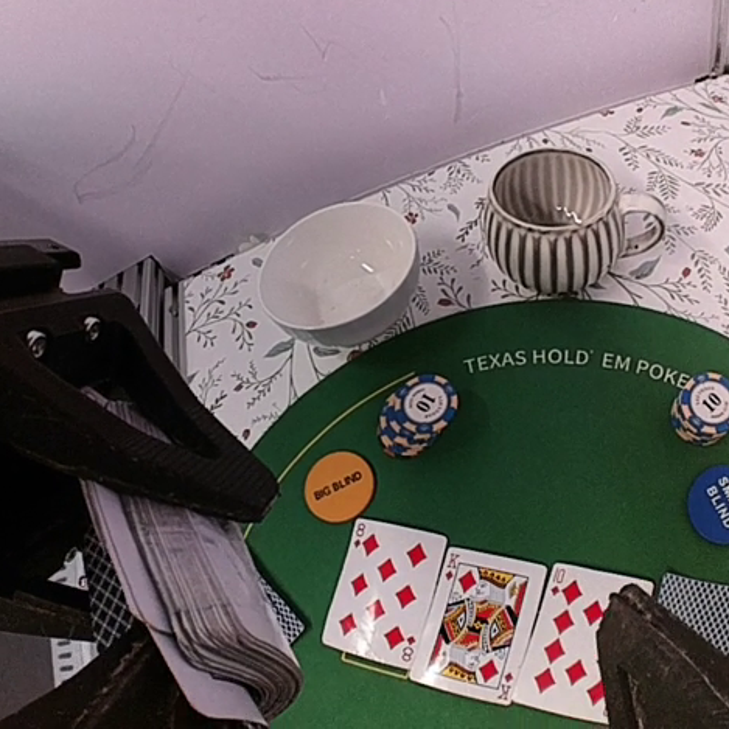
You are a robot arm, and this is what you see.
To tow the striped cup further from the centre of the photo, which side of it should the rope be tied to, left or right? right
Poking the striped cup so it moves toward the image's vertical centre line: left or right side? right
